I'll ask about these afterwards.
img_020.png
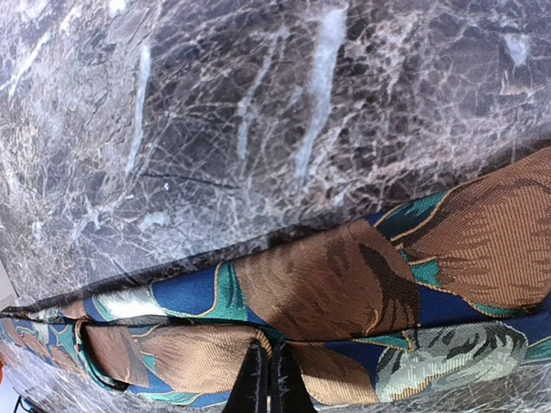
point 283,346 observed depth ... 8.6 cm
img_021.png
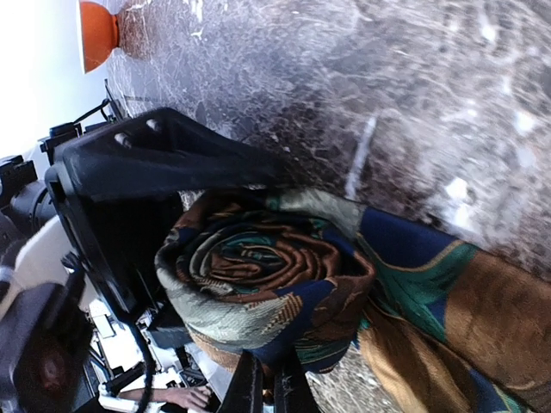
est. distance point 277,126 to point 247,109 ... 2.1 cm
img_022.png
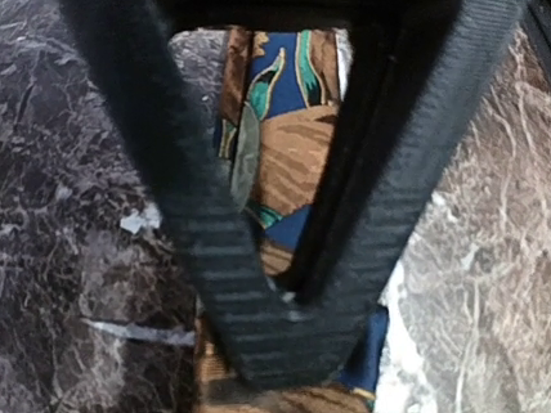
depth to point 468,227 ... 14.0 cm
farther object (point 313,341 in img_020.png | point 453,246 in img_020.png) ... Point 313,341 in img_020.png
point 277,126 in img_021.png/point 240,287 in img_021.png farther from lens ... Point 277,126 in img_021.png
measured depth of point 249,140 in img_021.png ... 13.8 cm
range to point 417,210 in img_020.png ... 6.4 cm
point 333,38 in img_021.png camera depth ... 7.9 cm
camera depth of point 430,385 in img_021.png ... 7.3 cm
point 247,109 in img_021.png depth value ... 13.1 cm
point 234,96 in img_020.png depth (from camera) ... 7.0 cm
